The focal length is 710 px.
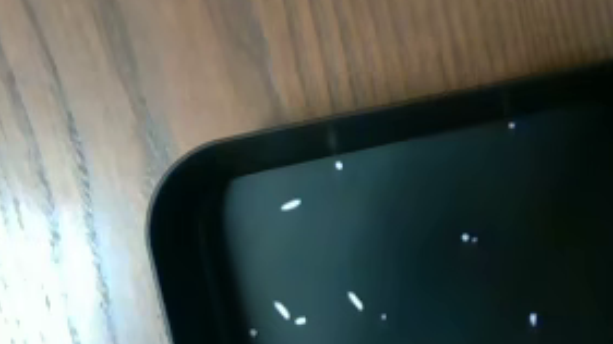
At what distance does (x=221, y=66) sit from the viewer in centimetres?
23.7

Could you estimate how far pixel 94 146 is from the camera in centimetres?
23.4

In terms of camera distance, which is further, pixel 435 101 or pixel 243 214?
pixel 243 214

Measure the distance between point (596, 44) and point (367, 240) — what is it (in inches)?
4.11

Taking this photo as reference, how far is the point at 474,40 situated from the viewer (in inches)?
9.47

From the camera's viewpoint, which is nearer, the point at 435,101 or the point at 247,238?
the point at 435,101

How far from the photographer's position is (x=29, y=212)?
0.233m

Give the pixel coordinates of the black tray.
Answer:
(210, 266)

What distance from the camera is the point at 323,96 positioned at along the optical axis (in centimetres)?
23.8

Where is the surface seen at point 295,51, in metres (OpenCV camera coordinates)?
(-0.003, -0.040, 0.238)

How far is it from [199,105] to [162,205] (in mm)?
45

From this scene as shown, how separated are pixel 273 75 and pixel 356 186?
0.150 ft

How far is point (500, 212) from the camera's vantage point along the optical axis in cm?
23.6

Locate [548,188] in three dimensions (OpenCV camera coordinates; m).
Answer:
(0.082, 0.006, 0.237)

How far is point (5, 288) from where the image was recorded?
232 mm

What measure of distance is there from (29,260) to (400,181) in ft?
0.405

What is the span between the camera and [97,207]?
23.4 cm
